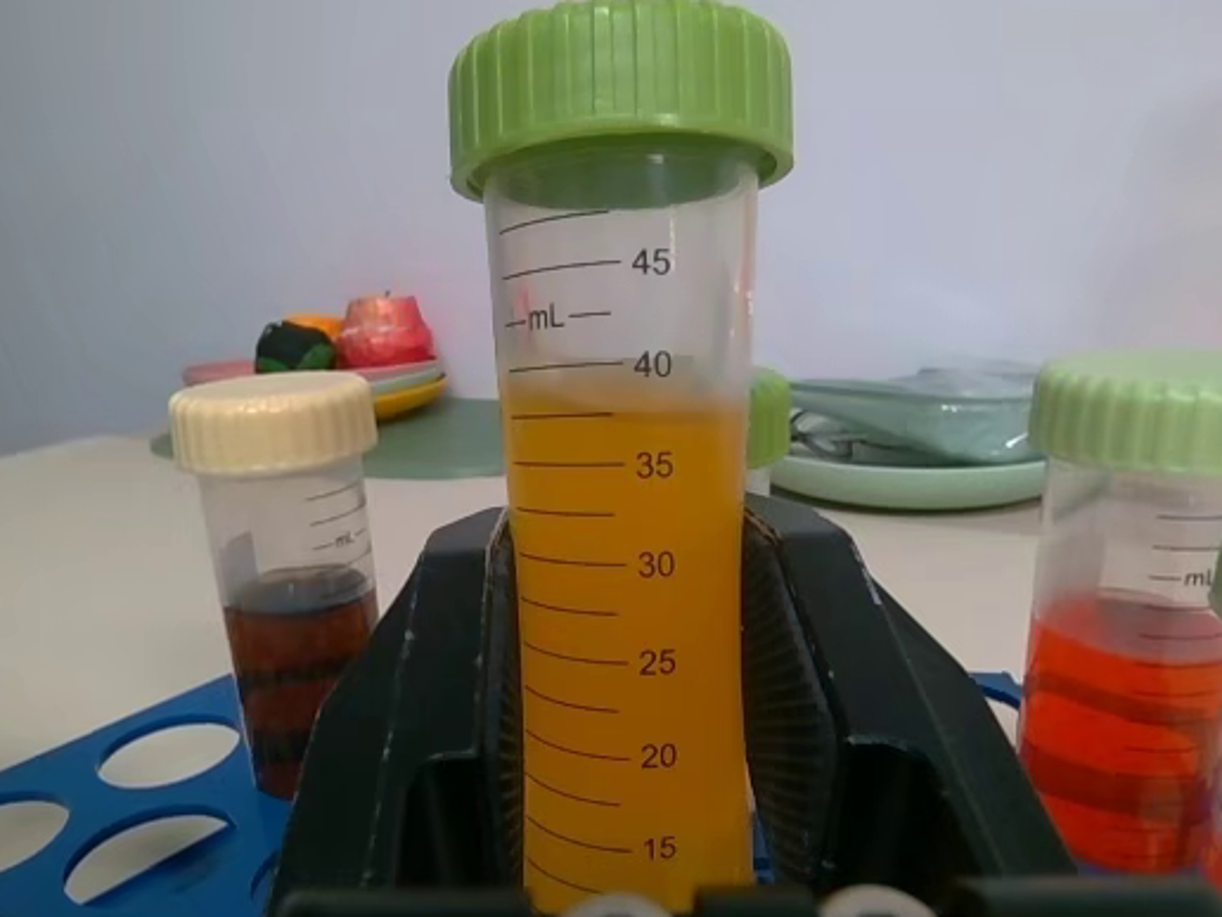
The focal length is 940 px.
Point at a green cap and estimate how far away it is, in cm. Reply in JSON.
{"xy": [607, 65], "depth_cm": 7.7}
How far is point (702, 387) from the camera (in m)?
0.087
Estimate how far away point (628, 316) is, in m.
0.084
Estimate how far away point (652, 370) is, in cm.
8.5
